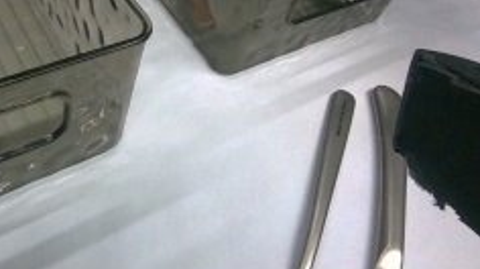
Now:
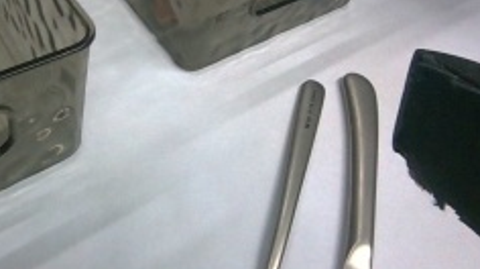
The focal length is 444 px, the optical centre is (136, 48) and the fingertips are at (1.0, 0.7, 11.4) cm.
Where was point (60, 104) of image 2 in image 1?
[110, 96]
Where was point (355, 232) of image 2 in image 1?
[386, 237]
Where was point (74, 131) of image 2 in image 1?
[118, 124]
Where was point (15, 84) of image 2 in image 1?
[77, 71]
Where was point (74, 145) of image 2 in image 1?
[116, 138]
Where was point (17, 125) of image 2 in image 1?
[72, 112]
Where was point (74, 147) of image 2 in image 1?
[115, 140]
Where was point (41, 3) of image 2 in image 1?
out of view
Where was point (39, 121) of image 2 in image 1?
[91, 110]
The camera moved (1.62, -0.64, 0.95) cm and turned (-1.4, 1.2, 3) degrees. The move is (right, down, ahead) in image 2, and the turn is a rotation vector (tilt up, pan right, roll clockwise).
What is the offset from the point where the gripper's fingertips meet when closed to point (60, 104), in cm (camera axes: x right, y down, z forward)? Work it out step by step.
Same point in image 1: (110, 96)
Lens distortion: small
With the camera's turn undone = (110, 96) rotated by (1.4, -1.2, -3) degrees = (103, 87)
Shift in x = 103 - 60 = 43 px
Pixels from centre = 103 - 136 = -33 px
Depth = (focal length * move right - pixels from centre * move ahead) / shift = (444 * 1.62 - (-33) * 0.95) / 43 = (719.28 - (-31.35)) / 43 = 750.63 / 43 = 17.5 cm
Right of the camera = (x - centre x) * depth / focal length = (60 - 136) * 17.5 / 444 = -3.0 cm
Down from the camera = (y - centre y) * depth / focal length = (104 - 48) * 17.5 / 444 = 2.2 cm
From the fingertips = (right, down, depth) - fingertips = (-3.0, 2.2, 17.5) - (1.0, 0.7, 11.4) = (-4.0, 1.5, 6.1) cm
Between the fingers? no
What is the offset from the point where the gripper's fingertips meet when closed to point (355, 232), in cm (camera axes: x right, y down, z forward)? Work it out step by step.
Same point in image 1: (386, 237)
Lens distortion: small
With the camera's turn undone = (386, 237) rotated by (1.4, -1.2, -3) degrees = (381, 209)
Shift in x = 381 - 355 = 26 px
Pixels from centre = 381 - 136 = 245 px
Depth = (focal length * move right - pixels from centre * move ahead) / shift = (444 * 1.62 - 245 * 0.95) / 26 = (719.28 - 232.75) / 26 = 486.53 / 26 = 18.7 cm
Right of the camera: about 9.3 cm
Down from the camera: about 7.9 cm
From the fingertips = (right, down, depth) - fingertips = (9.3, 7.9, 18.7) - (1.0, 0.7, 11.4) = (8.3, 7.2, 7.3) cm
Between the fingers? no
